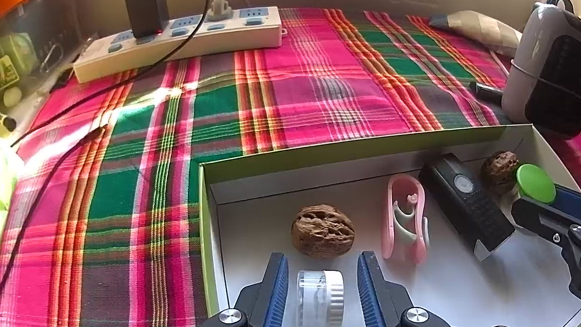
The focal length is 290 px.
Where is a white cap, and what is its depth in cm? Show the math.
Pixel: (320, 301)
Opposite edges: (296, 302), (344, 302)
Apparent size = 344 − 296 = 48 px
True size ≈ 1.8 cm
Distance from the camera = focal length × true size / apparent size = 290 × 1.8 / 48 = 10.9 cm
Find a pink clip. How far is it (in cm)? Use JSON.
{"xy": [404, 218], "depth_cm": 14.6}
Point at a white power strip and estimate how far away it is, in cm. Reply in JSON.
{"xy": [178, 37], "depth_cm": 24.5}
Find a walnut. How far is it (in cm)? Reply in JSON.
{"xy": [323, 229], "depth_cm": 12.7}
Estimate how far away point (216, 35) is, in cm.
25.3
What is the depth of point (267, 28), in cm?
26.2
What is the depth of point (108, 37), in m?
0.26
